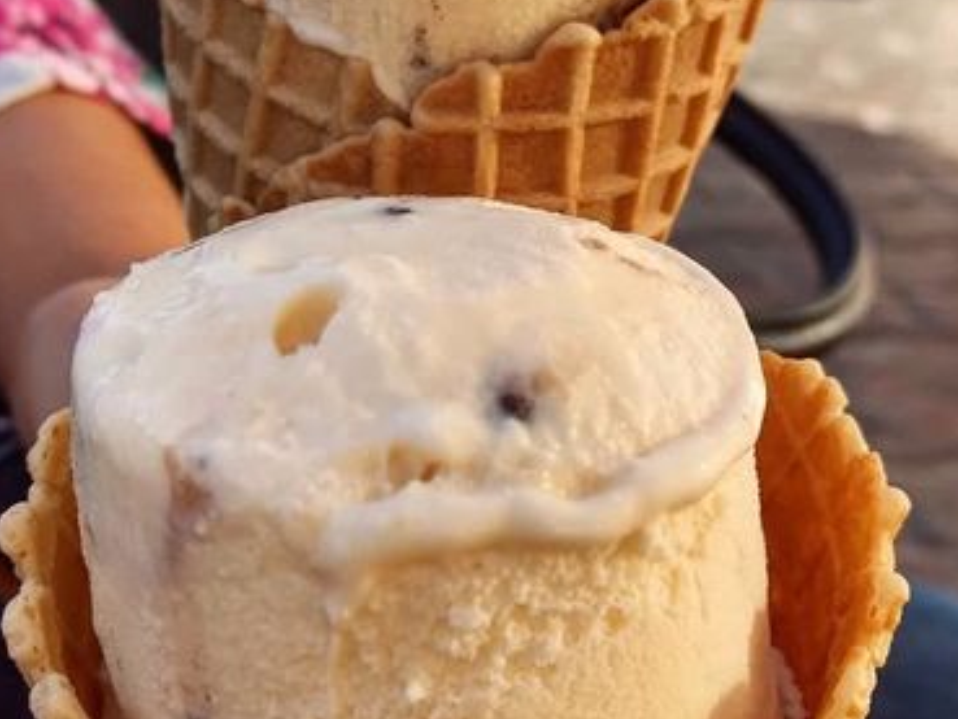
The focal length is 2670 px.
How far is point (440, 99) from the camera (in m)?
0.305
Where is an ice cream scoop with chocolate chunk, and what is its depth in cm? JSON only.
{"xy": [432, 567], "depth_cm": 24.6}
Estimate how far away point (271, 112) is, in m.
0.320
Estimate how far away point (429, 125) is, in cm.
30.4
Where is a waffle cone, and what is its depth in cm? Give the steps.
Location: (473, 112)
Edges: (172, 86), (749, 40)
Apparent span = sqrt((749 - 172)**2 + (86 - 40)**2) = 579 px
True span ~ 6.9 cm
Depth = focal length * true span / apparent span = 2670 * 6.9 / 579 = 31.8 cm
